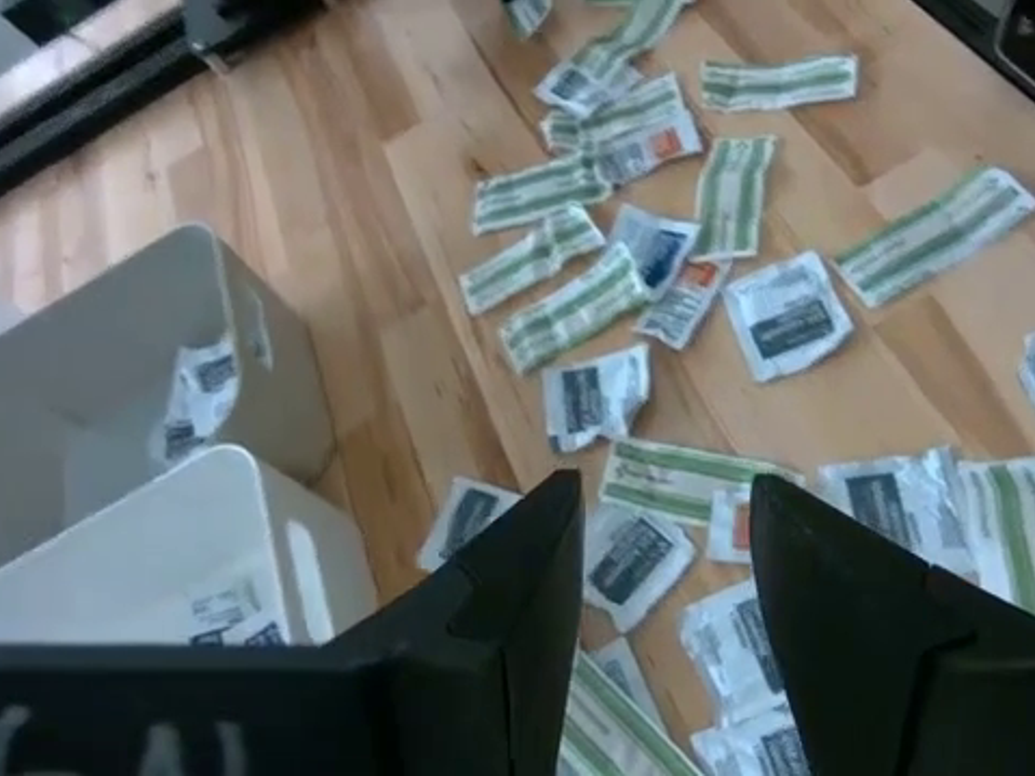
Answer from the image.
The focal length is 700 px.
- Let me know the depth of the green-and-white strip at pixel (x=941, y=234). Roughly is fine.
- 33 cm
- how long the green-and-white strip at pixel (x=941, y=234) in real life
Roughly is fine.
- 9 cm
